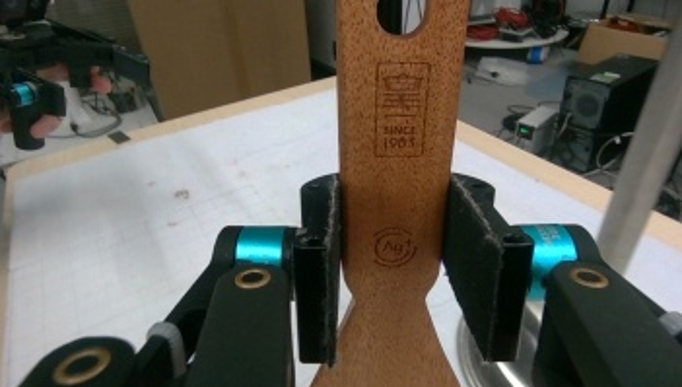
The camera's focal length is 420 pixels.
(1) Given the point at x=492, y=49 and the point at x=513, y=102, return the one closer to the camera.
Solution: the point at x=513, y=102
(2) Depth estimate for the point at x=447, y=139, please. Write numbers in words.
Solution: nine centimetres
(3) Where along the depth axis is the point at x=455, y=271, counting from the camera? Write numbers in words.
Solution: nine centimetres
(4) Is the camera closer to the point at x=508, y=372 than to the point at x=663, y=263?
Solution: yes
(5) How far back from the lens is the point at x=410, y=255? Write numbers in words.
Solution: ten centimetres
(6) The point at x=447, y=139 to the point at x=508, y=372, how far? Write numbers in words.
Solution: twenty-four centimetres
